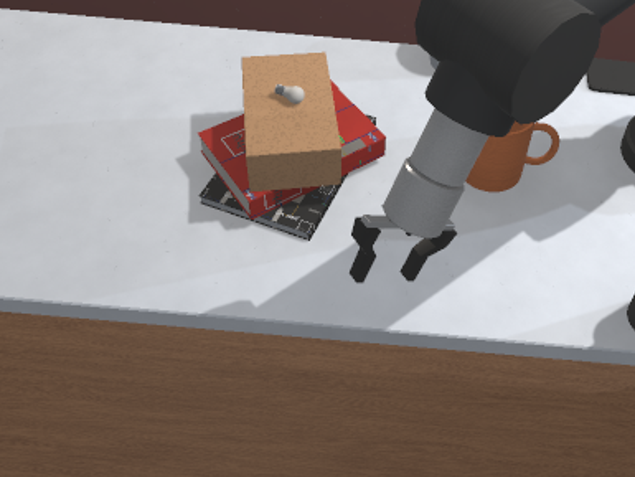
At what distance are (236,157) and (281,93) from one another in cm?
9.8

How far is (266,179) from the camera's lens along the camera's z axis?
0.908 metres

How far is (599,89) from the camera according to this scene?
1.087 metres

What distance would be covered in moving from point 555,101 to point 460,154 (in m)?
0.084

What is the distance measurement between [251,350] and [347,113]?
2.992 feet

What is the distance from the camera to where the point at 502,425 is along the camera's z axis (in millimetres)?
1676

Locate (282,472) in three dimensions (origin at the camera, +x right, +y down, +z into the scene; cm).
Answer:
(-6.5, 45.9, 163.4)

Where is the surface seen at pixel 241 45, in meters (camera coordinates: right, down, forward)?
(-0.115, -0.289, 1.163)

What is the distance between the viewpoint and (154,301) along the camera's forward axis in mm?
894

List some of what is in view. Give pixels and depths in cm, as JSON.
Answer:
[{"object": "box", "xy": [287, 126], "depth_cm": 90.2}]

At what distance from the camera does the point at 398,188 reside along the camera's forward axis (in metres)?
0.634

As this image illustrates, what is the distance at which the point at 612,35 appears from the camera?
1.389m

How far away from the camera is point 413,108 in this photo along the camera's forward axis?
1076 mm

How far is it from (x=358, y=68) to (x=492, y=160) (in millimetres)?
292

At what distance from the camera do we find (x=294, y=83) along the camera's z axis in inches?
37.29
